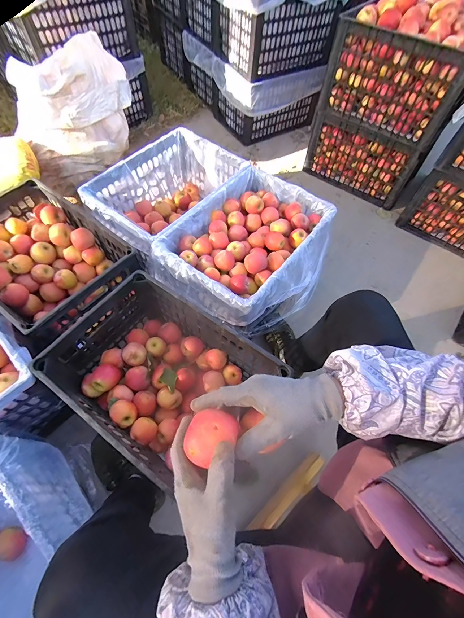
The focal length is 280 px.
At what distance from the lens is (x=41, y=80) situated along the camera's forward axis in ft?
3.395

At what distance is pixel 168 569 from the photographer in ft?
1.128

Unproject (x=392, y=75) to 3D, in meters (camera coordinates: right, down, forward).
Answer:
(0.582, -0.835, 1.052)

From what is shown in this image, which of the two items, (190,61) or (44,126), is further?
(190,61)

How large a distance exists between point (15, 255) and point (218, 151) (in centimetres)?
77.3

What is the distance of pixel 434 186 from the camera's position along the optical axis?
3.597ft

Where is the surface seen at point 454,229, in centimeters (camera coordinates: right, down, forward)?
(91.7, -31.8, 115.2)

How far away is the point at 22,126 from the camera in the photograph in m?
1.138

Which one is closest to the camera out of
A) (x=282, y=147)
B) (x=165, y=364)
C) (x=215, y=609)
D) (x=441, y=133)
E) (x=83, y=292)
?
(x=215, y=609)

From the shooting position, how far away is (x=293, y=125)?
5.539 ft

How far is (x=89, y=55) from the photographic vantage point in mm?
1090

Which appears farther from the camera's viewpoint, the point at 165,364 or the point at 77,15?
the point at 77,15

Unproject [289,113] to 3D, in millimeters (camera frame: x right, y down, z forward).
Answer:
(323, -1081, 1620)

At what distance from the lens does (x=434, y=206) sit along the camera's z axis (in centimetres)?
114.6

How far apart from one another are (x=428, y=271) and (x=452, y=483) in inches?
49.84

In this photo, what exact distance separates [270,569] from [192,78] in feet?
7.592

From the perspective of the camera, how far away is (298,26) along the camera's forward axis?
1.340 metres

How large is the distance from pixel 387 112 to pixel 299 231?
705 millimetres

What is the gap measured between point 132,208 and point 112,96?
0.454 metres

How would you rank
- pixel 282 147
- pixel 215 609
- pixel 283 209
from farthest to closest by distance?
1. pixel 282 147
2. pixel 283 209
3. pixel 215 609

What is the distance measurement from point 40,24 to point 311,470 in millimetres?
1885

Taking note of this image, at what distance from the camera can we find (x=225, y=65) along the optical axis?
1459 mm

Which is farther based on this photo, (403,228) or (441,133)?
(403,228)
